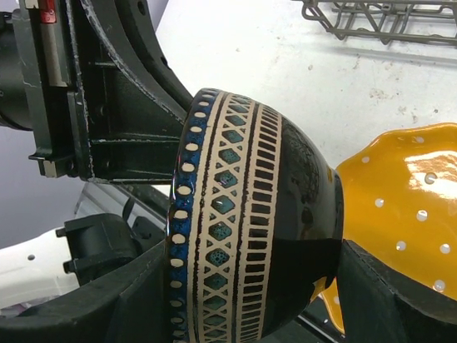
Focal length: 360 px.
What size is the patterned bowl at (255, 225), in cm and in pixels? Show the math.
Actual size ≈ 8.7 cm
Edges: (248, 342), (261, 104)
Size in the image = sqrt((261 - 248)^2 + (342 - 104)^2) = 238 px
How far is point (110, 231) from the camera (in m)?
0.424
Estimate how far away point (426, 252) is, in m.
0.291
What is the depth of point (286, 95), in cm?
46.3
